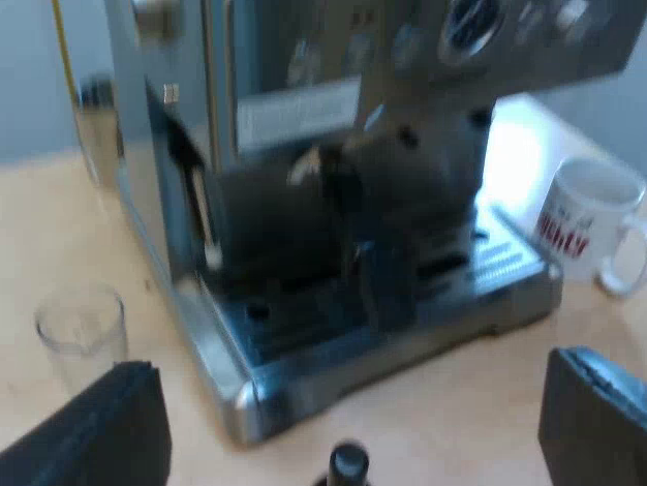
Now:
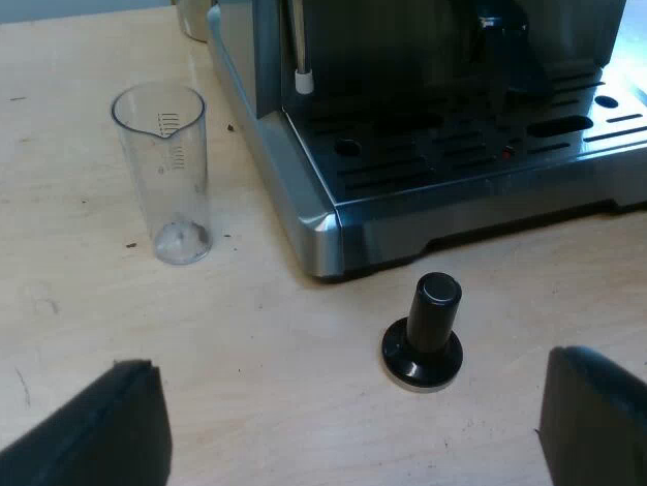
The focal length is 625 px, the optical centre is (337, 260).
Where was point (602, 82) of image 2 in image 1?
[474, 212]
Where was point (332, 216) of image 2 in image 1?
[249, 385]
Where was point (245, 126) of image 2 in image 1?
[161, 287]
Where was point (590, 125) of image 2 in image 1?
[468, 260]
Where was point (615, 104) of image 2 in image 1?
[487, 235]
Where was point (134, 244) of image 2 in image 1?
hidden
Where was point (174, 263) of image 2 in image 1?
hidden
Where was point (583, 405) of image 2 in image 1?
on the gripper
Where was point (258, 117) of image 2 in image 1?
[173, 282]
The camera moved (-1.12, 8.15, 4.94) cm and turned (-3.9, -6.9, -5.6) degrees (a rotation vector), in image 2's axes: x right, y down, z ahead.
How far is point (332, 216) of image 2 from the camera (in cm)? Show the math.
Match in image 1: (249, 385)
Lens distortion: small
Corrected for the turn = (249, 385) rotated by (3.9, 6.9, 5.6) degrees = (316, 335)
Shift in y = 335 - 216 = 119 px
Pixels from centre = 335 - 260 = 75 px
Depth = (focal length · move down - pixels from centre · move ahead) / shift = (625 · 8.15 - 75 · 4.94) / 119 = (5093.75 - 370.5) / 119 = 4723.25 / 119 = 39.7 cm
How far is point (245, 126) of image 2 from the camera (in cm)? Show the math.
Match in image 1: (161, 287)
Lens distortion: small
Corrected for the turn = (161, 287) rotated by (3.9, 6.9, 5.6) degrees = (240, 231)
Shift in y = 231 - 126 = 105 px
Pixels from centre = 231 - 260 = -29 px
Depth = (focal length · move down - pixels from centre · move ahead) / shift = (625 · 8.15 - (-29) · 4.94) / 105 = (5093.75 - (-143.26)) / 105 = 5237.01 / 105 = 49.9 cm
